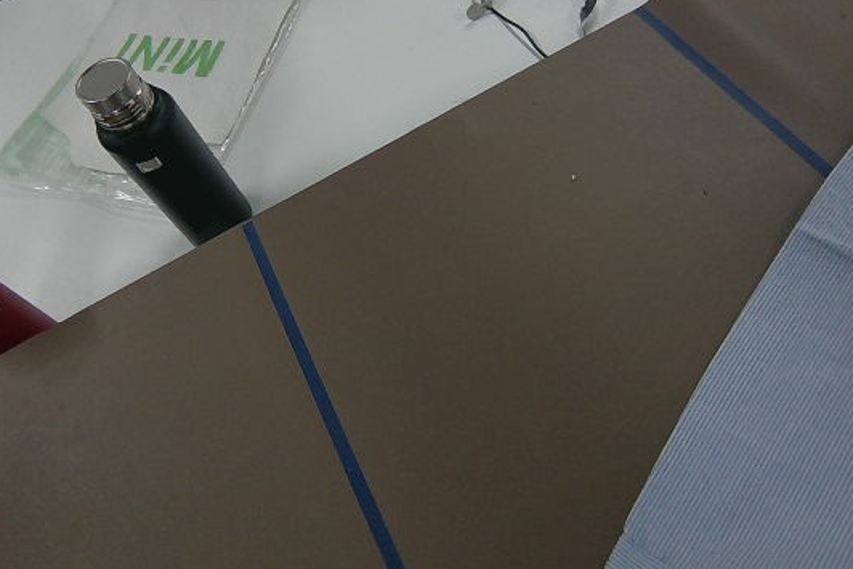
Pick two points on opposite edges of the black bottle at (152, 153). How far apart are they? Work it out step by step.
True size ≈ 6.5 cm
Opposite edges: (128, 172), (191, 125)
Size in pixels = sqrt((191 - 128)^2 + (172 - 125)^2) = 79 px
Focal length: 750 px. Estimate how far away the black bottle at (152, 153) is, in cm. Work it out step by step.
Depth = focal length * true size / size in pixels = 750 * 6.5 / 79 = 61.7 cm
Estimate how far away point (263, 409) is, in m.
0.542
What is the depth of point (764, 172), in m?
0.558
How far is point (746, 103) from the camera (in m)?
0.595
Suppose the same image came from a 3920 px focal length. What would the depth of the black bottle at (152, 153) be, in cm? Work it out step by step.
Depth = focal length * true size / size in pixels = 3920 * 6.5 / 79 = 322.5 cm
